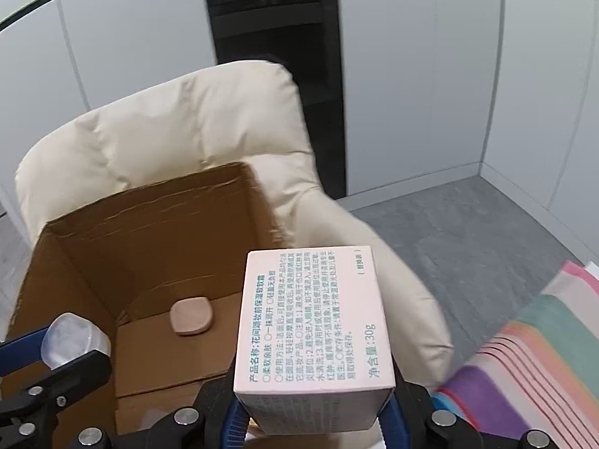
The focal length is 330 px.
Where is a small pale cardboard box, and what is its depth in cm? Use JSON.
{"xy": [313, 358], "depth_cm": 8.5}
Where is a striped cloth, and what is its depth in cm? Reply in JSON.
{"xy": [580, 368], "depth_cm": 31.0}
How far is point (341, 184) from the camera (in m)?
1.188
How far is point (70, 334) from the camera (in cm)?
15.2
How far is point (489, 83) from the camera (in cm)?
107.8
